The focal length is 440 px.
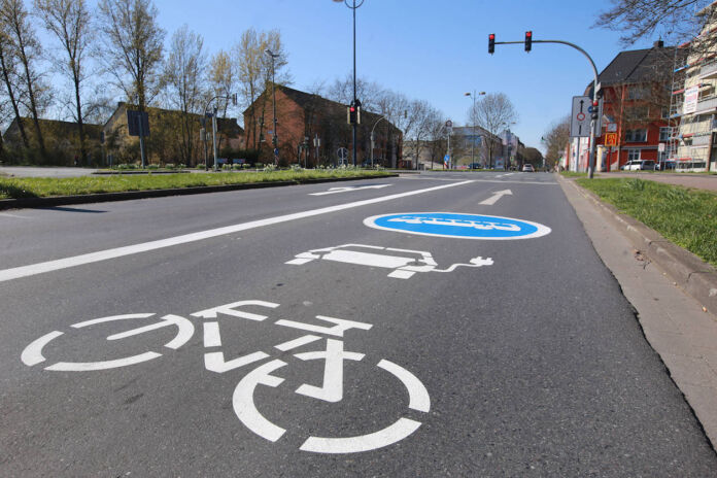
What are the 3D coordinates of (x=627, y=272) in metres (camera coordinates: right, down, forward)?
(2.87, 0.36, 4.68)

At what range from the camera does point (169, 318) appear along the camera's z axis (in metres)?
2.96

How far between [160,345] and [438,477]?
5.75 feet

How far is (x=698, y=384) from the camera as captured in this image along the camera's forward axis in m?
2.29

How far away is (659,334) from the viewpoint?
2.99 m

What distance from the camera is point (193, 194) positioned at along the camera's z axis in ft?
42.6

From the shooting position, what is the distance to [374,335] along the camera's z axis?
110 inches

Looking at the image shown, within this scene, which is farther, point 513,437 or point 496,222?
point 496,222

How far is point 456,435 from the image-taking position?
1.81 meters

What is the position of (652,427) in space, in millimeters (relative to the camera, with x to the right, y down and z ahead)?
(1270, 812, 1897)

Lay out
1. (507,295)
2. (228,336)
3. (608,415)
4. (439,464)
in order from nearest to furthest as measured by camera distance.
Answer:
(439,464)
(608,415)
(228,336)
(507,295)

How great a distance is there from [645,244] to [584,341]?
3629 mm

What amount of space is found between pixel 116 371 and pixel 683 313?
12.9ft

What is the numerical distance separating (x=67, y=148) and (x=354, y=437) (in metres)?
55.7

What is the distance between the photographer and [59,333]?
2.70 meters

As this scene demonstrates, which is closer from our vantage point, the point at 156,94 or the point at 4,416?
the point at 4,416

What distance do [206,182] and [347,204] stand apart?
6441 mm

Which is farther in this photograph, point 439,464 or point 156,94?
point 156,94

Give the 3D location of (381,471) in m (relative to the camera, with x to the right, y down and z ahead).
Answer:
(0.08, 0.84, 1.59)

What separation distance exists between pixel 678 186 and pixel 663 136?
189ft

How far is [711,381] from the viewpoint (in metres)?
2.32

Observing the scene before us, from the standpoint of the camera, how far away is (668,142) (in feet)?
199

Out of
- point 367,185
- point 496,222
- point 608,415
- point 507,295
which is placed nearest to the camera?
point 608,415
